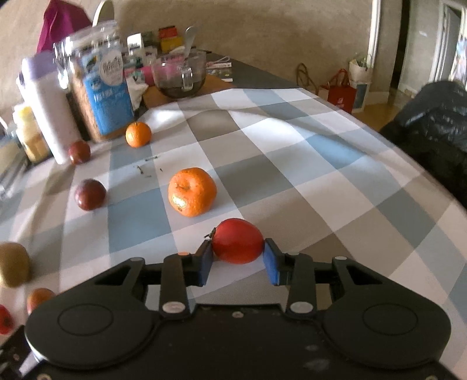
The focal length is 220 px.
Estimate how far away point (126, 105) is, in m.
0.298
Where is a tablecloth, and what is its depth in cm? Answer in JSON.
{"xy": [292, 163], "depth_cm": 24.5}
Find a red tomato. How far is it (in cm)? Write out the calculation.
Position in the image: (238, 241)
Edge pixels: (237, 218), (237, 264)
Apparent size = 264 − 218 = 46 px
Real size ≈ 2.9 cm
Distance from the camera = focal length × real size / apparent size = 220 × 2.9 / 46 = 13.9 cm
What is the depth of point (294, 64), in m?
1.517
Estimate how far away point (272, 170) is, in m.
0.238
